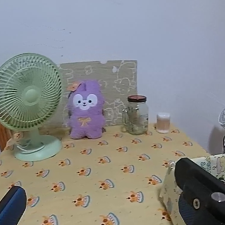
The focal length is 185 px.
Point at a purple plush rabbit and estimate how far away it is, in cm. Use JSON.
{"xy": [86, 113], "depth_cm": 65.4}
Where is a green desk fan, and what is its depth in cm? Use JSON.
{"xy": [27, 100], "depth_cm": 43.7}
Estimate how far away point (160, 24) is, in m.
0.649
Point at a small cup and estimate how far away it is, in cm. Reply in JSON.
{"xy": [163, 123], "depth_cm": 68.4}
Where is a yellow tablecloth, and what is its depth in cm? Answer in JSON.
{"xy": [87, 180], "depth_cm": 44.9}
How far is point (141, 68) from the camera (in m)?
0.716
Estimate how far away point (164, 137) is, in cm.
65.7
